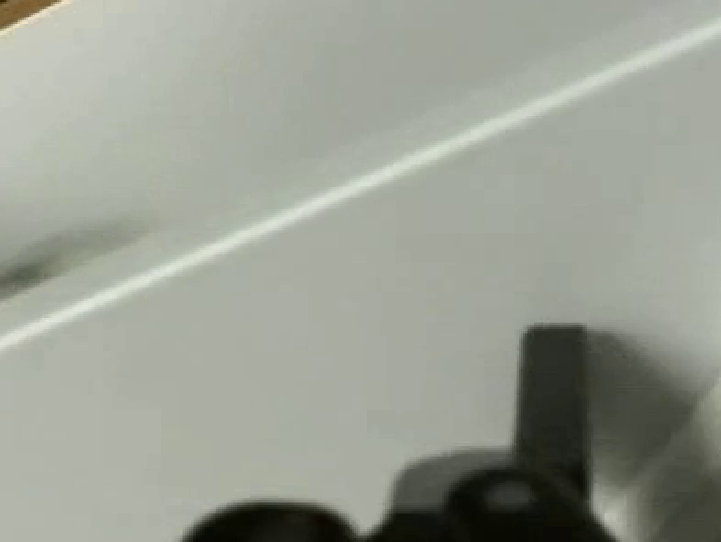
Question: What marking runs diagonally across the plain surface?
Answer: A thin, straight, pale line runs across it.

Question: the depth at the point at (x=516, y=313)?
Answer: About 17.7 cm.

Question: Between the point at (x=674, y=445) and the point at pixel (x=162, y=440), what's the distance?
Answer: About 7.1 cm.

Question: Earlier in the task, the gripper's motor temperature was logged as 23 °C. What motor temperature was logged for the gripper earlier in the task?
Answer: The logged motor temperature was 23 °C.

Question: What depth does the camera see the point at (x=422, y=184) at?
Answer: About 17.3 cm.

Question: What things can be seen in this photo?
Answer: Gripper parts, a plain surface, a bright line

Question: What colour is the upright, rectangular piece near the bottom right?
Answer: It is dark grey, almost black.

